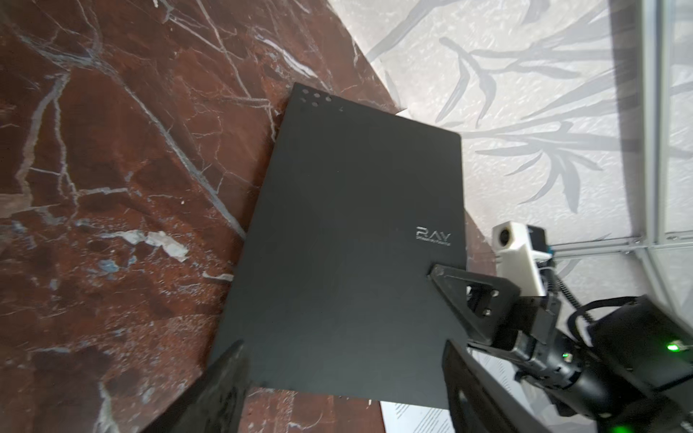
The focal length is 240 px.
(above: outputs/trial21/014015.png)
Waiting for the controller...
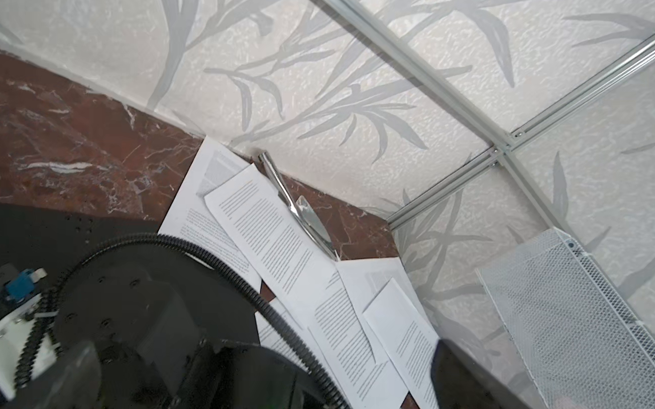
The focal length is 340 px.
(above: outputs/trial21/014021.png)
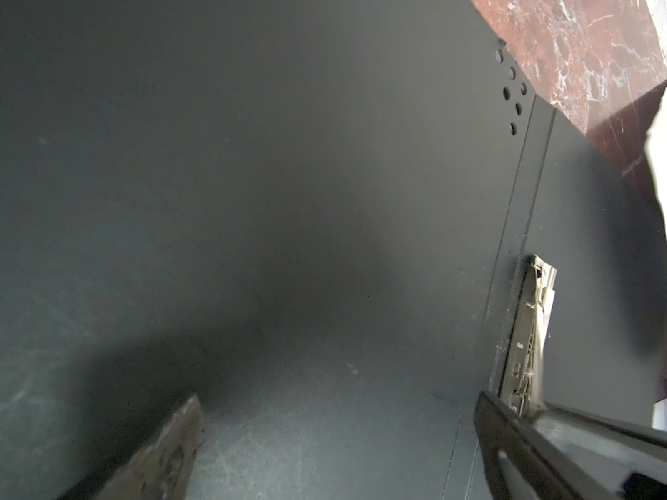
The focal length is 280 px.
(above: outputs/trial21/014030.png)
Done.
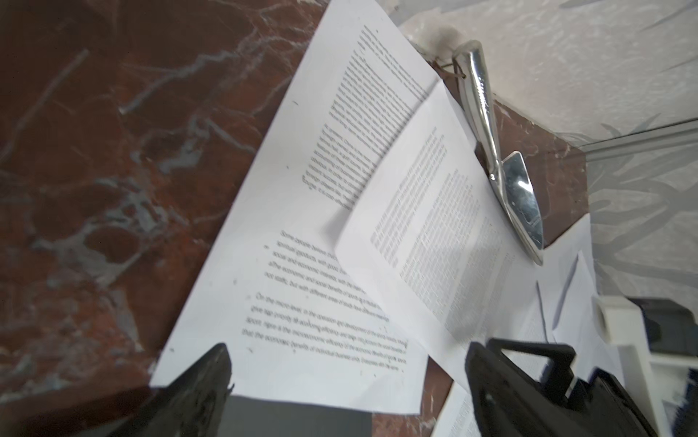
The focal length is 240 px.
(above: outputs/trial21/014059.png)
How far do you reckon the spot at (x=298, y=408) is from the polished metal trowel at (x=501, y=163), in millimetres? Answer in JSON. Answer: {"value_mm": 317}
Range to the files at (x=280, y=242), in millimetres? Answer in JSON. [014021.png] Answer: {"value_mm": 725}
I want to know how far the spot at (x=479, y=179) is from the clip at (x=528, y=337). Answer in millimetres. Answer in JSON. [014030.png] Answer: {"value_mm": 102}
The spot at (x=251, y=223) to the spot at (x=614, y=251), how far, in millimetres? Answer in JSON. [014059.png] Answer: {"value_mm": 756}
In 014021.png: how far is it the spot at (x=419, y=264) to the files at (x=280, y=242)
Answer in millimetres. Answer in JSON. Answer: {"value_mm": 516}
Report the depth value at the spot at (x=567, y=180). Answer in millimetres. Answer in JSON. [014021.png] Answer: {"value_mm": 889}
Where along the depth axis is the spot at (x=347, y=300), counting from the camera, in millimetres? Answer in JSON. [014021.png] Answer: {"value_mm": 790}
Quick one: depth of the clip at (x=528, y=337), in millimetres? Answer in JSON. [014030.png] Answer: {"value_mm": 181}
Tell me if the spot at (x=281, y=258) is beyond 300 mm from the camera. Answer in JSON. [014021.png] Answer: {"value": true}
